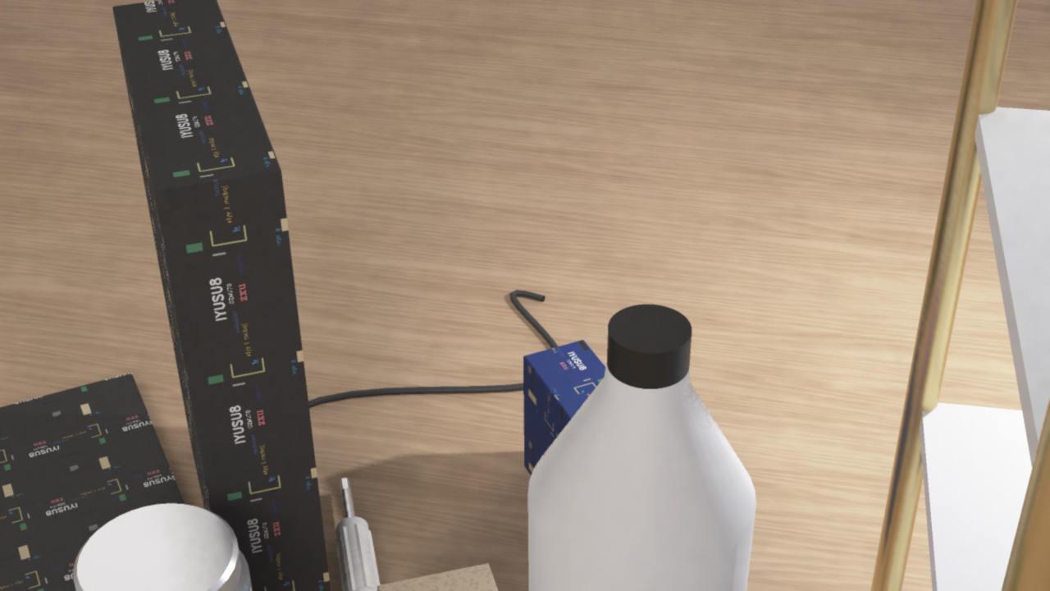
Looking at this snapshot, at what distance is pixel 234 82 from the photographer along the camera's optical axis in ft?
2.291

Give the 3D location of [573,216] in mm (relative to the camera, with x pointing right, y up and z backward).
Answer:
(39, 64, -1177)

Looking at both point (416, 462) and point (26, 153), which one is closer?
point (416, 462)

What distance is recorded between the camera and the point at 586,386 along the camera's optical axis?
0.851 metres

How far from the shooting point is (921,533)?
2.871 feet

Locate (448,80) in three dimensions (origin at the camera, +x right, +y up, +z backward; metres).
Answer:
(-0.073, 0.204, -1.382)

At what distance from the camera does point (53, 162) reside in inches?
49.43

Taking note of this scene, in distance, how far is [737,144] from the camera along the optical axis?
4.176 feet

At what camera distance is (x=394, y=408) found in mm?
977

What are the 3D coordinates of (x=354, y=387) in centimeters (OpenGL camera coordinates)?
(-11.6, -6.3, -99.5)

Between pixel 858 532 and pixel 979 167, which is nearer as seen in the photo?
pixel 979 167

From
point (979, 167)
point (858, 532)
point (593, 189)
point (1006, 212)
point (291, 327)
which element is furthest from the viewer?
point (593, 189)

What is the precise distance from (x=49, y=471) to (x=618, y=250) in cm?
45.6

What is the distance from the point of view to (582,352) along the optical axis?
34.58 inches

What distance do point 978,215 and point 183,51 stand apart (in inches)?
27.52

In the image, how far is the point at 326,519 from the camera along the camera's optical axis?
2.917 ft

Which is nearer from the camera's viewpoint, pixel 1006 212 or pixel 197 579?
pixel 1006 212

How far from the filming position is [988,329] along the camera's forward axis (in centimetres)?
104.5

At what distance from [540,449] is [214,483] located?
9.42 inches

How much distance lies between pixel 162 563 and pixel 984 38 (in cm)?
42.2

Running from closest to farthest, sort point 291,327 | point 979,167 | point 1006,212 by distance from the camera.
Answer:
1. point 1006,212
2. point 979,167
3. point 291,327

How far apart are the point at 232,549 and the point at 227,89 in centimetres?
21.5

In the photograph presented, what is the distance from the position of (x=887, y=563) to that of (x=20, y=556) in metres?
0.492
